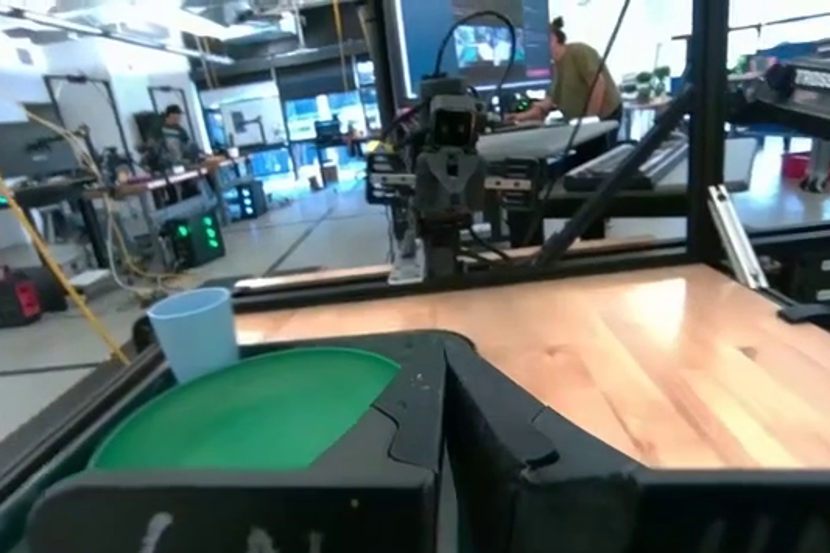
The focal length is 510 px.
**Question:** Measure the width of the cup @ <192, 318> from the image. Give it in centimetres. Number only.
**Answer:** 7.2

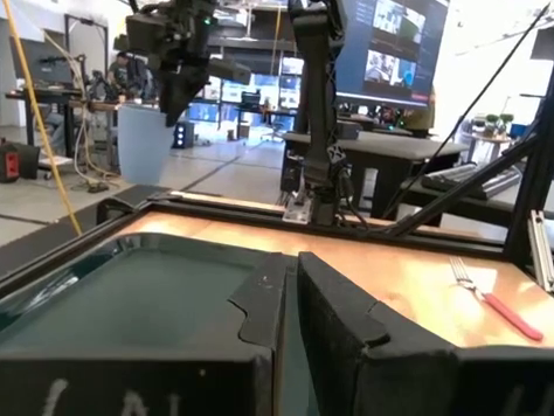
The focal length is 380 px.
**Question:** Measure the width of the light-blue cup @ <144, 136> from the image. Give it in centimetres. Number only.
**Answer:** 7.0

